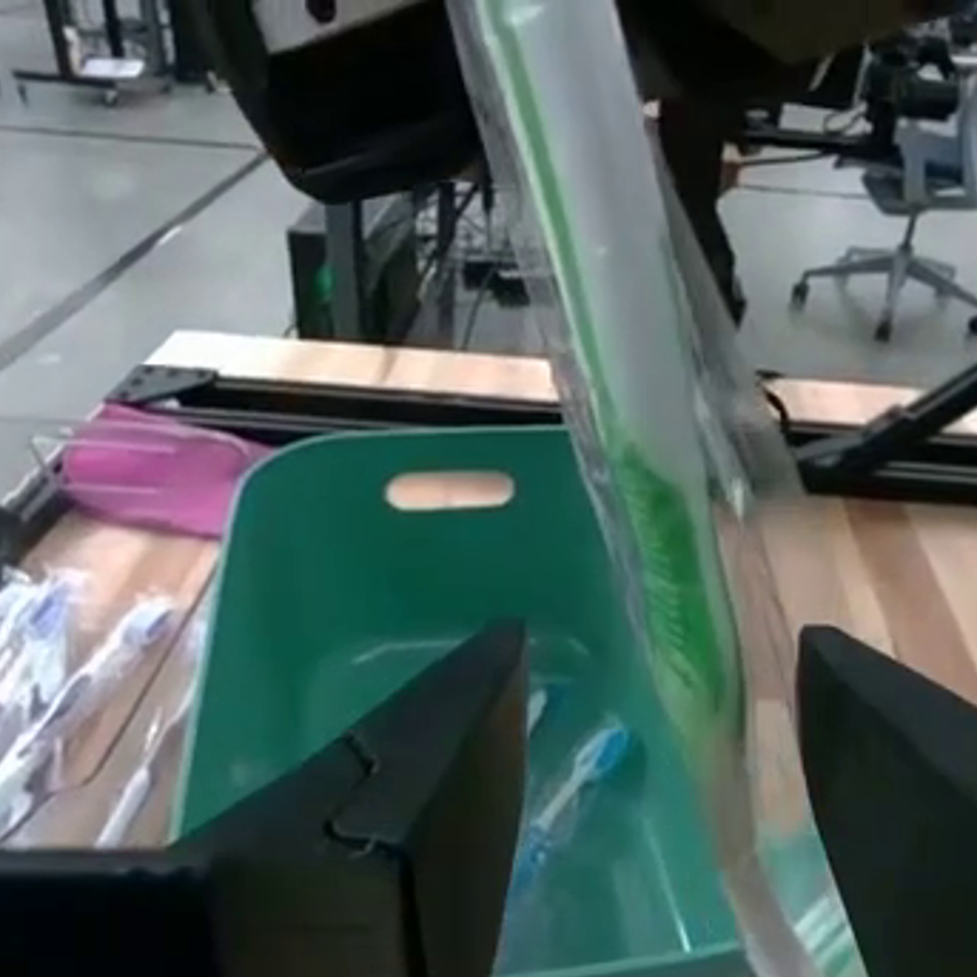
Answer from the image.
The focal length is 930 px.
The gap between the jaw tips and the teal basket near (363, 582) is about 38 centimetres.
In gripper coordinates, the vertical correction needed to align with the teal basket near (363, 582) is 13 centimetres down.
